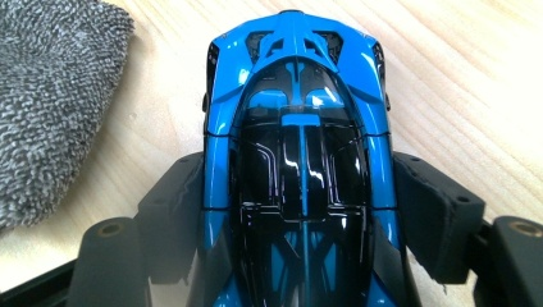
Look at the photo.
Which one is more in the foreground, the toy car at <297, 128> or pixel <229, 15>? The toy car at <297, 128> is closest.
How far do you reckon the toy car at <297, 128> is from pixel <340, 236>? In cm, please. approx 3.0 cm
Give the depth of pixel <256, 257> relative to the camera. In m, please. Looks like 0.069 m.
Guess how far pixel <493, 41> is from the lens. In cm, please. The camera is 13.2 cm from pixel <493, 41>.
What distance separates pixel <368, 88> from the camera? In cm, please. 8.7 cm.
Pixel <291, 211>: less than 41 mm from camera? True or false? False.
